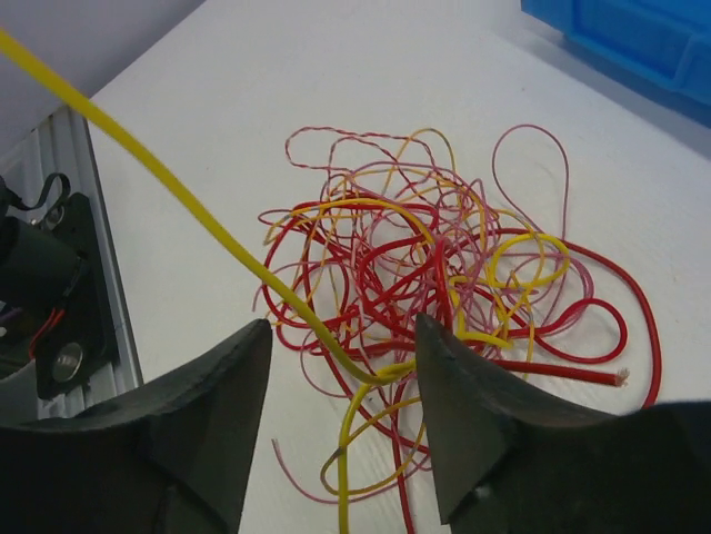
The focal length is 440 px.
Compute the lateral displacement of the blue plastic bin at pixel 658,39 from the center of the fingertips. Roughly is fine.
0.14 meters right.
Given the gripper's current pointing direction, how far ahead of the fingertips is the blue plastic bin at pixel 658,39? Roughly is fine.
The blue plastic bin at pixel 658,39: 0.13 meters.
